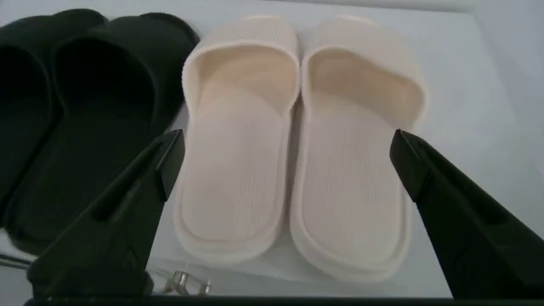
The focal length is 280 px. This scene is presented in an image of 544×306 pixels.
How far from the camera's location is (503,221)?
0.076 m

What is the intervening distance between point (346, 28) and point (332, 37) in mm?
22

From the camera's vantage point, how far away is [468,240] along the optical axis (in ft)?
0.256

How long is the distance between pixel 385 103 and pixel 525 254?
0.622 ft

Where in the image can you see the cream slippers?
(246, 170)

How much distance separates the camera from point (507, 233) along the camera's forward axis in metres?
0.072

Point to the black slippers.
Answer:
(76, 103)

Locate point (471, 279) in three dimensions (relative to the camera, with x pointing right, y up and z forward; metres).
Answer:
(0.056, -0.036, 0.077)

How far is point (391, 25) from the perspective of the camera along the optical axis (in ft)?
1.080

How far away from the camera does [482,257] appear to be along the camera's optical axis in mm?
73

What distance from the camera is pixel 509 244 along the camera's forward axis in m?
0.069

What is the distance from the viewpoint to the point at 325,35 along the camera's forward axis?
23.4 centimetres

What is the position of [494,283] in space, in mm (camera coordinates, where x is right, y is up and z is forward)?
(56, -33, 69)

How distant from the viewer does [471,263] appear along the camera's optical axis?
77 millimetres
